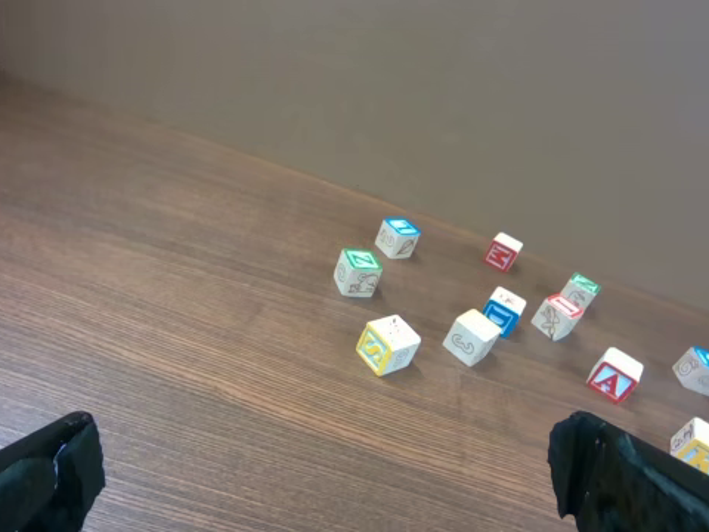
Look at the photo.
Would moving the green-faced cube located at (359,266) a bit to the right, as the camera sees it, bring it sideways closer to the small wooden cube located at (705,449)?
a) no
b) yes
=> b
Which direction, right or left, would the small wooden cube located at (705,449) need to go to end up on the other side of the green-faced cube located at (359,266) as seen by the camera?
a) left
b) right
=> a
